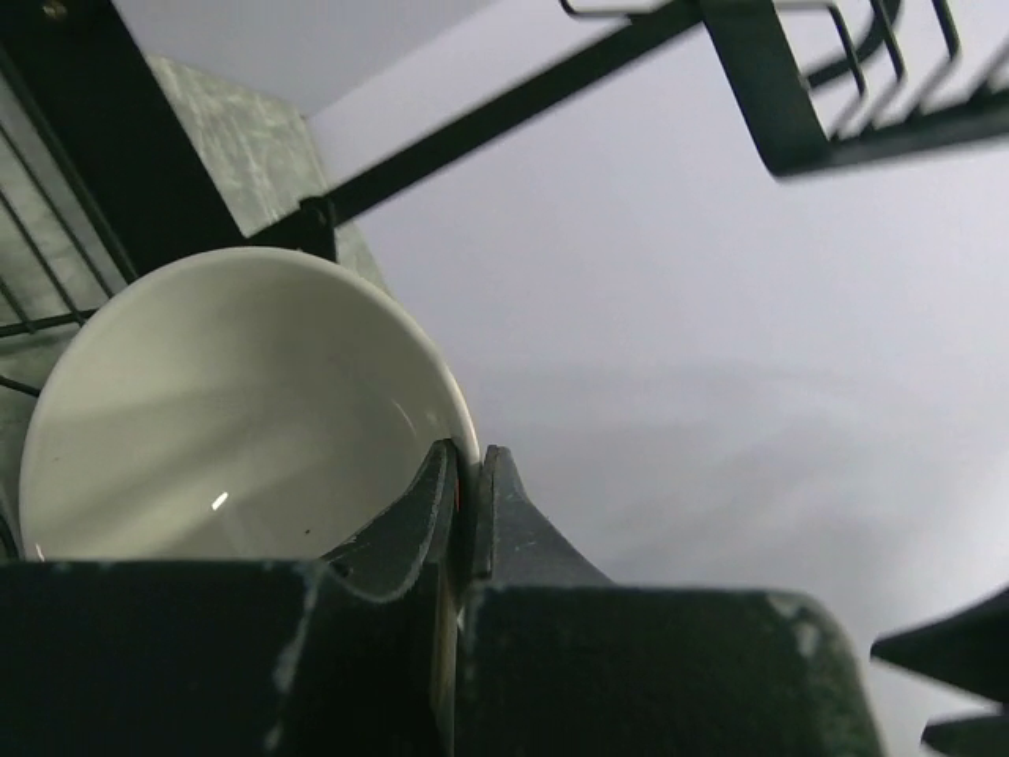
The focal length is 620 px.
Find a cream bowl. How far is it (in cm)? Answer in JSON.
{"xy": [237, 410], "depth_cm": 15.9}
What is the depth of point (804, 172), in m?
0.179
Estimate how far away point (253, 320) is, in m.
0.149
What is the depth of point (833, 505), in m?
0.553
